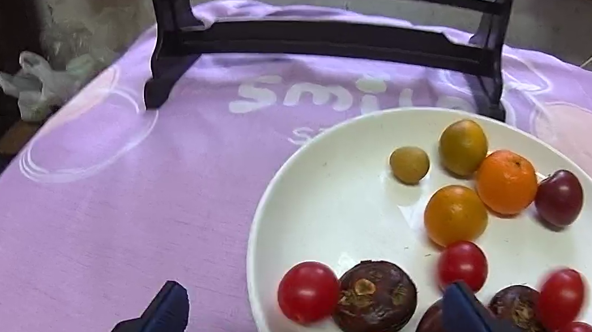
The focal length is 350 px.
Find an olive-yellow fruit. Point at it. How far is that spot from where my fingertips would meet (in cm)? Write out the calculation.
Where the fingertips would meet: at (314, 284), depth ≈ 13.1 cm
Olive-yellow fruit: at (409, 164), depth ≈ 22.8 cm
Ahead = object depth − fingertip depth = 22.8 − 13.1 = 9.7 cm
Right of the fingertips ≈ 6.4 cm
Down from the fingertips ≈ -5.4 cm
Distance = √(ahead² + right² + down²) = √(9.7² + 6.4² + (-5.4)²) = 12.8 cm
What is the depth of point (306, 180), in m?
0.220
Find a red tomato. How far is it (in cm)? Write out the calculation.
Position in the image: (308, 289)
Opposite edges: (308, 261), (308, 323)
Size in the image = 323 − 261 = 62 px
Physical size ≈ 2.9 cm
Distance from the camera = focal length × physical size ÷ size in the image = 350 × 2.9 ÷ 62 = 16.4 cm
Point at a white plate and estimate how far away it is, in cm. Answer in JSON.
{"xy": [333, 207], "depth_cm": 22.2}
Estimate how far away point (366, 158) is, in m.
0.245
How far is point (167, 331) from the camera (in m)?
0.093
